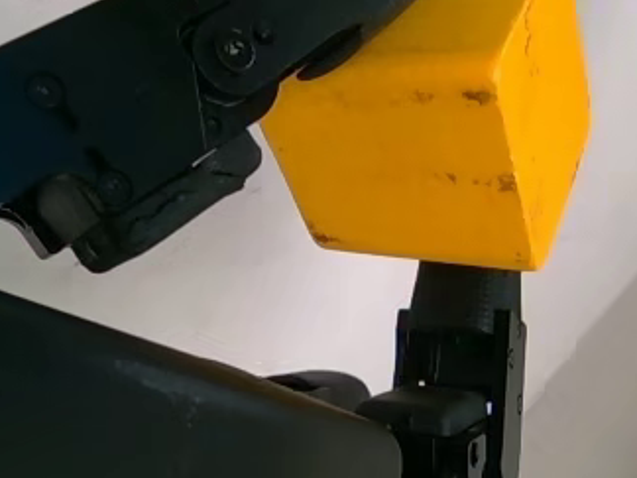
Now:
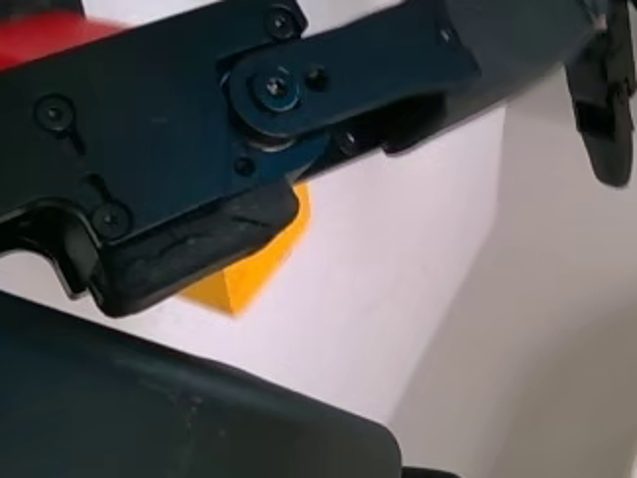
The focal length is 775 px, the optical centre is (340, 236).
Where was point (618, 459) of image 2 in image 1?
out of view
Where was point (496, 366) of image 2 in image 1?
out of view
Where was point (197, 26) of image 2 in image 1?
on the gripper
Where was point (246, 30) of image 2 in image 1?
on the gripper
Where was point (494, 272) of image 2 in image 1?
out of view
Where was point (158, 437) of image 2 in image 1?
on the gripper
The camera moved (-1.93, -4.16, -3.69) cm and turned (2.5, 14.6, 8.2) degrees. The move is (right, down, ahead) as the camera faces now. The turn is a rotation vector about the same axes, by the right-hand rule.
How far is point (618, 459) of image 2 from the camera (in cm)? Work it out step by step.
In image 1: out of view, so can't triangulate
Depth by eye ~ 100.4 cm
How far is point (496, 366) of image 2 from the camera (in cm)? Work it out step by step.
In image 1: out of view, so can't triangulate
Depth by eye ~ 111.1 cm
